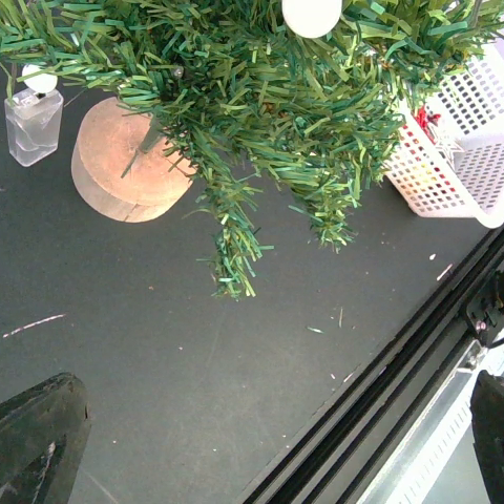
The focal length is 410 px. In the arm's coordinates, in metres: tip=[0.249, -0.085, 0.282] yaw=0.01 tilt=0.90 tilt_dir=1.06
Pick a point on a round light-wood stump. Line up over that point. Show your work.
Round light-wood stump: pixel (111, 133)
Where the gripper would land: (98, 383)
Error right in the picture ≈ -0.022 m, ignoring height (the point only appears right of the landing spot because of the viewpoint)
Error up in the picture ≈ 0.184 m
Picture right, in the arm's axes = (cos(yaw), sin(yaw)) = (cos(0.01), sin(0.01)) = (1.000, 0.010)
Picture up, in the arm's axes = (-sin(yaw), cos(yaw)) = (-0.010, 1.000)
Move = error right * picture right + error up * picture up = -0.022 * (1.000, 0.010) + 0.184 * (-0.010, 1.000) = (-0.024, 0.184) m
Goal = tip + move = (0.249, -0.085) + (-0.024, 0.184) = (0.225, 0.099) m
Distance to move = sqrt((-0.024)^2 + 0.184^2) = 0.186 m
Lined up before moving (within 0.02 m)? 0.186 >= 0.02, so no
